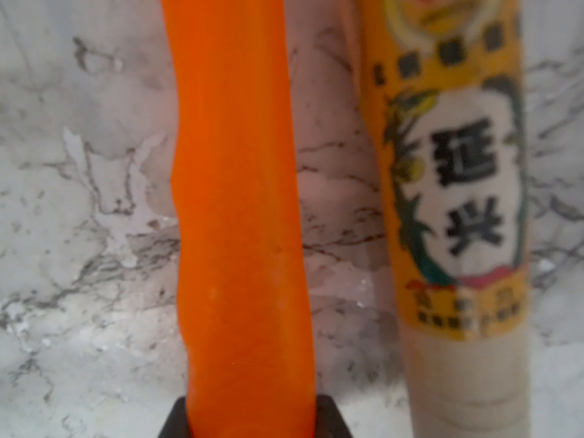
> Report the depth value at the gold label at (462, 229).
Roughly 0.059 metres
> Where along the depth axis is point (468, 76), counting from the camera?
Roughly 0.052 metres
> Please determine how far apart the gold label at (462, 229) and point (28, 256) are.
Roughly 0.089 metres
